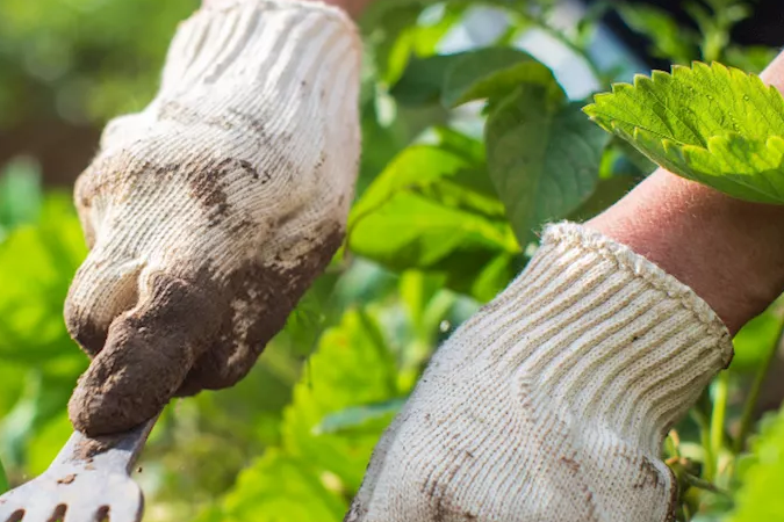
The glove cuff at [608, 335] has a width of 7.7 cm.
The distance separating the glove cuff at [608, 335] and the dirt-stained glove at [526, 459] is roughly 5.5 cm.
